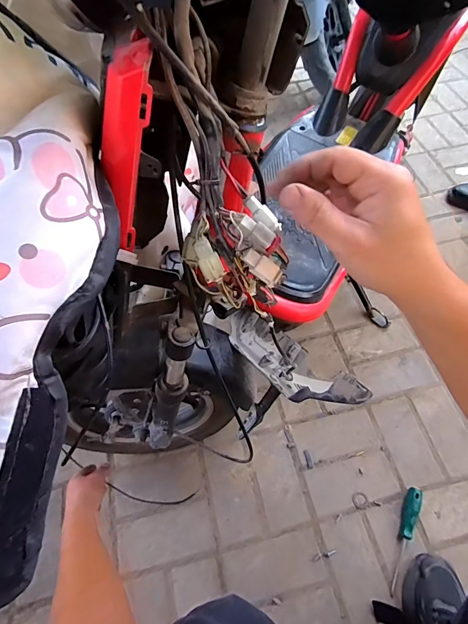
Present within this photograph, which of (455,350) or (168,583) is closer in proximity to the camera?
(455,350)

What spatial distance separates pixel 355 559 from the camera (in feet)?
2.26

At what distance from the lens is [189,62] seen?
246 millimetres

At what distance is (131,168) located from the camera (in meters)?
0.27

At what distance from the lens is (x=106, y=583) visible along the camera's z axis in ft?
1.29

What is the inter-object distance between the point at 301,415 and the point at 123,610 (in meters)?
0.55

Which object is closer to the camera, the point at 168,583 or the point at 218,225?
the point at 218,225

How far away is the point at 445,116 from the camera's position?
137.7 centimetres

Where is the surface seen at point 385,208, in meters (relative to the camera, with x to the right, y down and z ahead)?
(0.096, -0.066, 0.228)

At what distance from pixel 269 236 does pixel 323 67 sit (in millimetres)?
1317

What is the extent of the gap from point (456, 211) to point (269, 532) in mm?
1059

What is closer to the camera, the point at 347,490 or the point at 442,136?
the point at 347,490

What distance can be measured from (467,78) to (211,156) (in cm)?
174.3

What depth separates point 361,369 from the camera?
879 millimetres

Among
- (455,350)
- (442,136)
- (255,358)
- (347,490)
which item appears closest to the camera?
(455,350)

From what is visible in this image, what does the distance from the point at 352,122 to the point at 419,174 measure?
52.8 cm

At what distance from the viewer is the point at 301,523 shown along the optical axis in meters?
0.73

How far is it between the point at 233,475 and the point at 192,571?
0.18 metres

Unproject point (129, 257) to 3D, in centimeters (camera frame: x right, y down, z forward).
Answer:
(-9.4, -4.9, 32.5)

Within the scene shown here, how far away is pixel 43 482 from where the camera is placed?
24.5cm

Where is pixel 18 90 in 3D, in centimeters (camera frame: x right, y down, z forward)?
(-15.0, -15.4, 25.0)

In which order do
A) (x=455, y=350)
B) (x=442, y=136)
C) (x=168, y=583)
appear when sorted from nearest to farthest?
(x=455, y=350) → (x=168, y=583) → (x=442, y=136)

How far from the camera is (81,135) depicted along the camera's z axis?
0.840 feet
